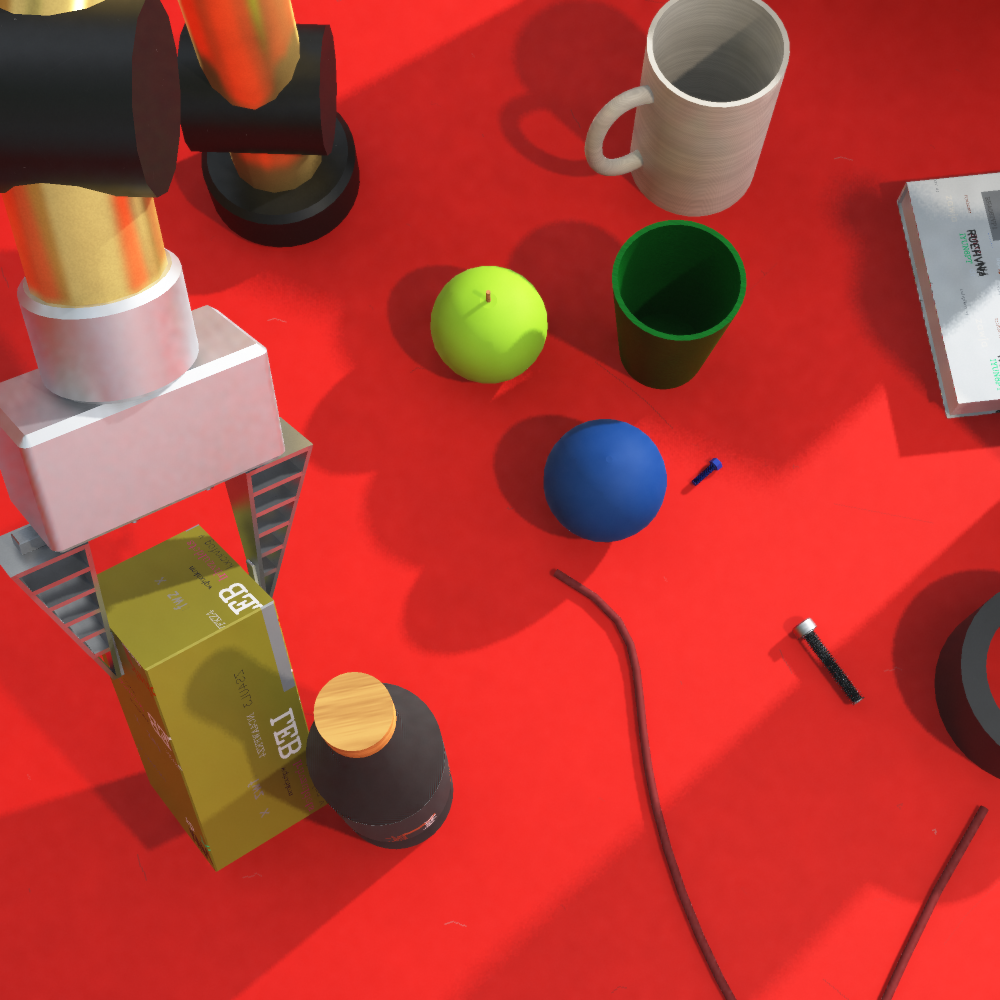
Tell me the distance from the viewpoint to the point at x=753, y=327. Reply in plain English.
852 mm.

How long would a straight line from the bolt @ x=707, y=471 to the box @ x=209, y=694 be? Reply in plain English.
approx 320 mm

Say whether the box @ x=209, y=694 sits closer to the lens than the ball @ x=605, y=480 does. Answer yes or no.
yes

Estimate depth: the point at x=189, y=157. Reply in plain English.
Close to 890 mm.

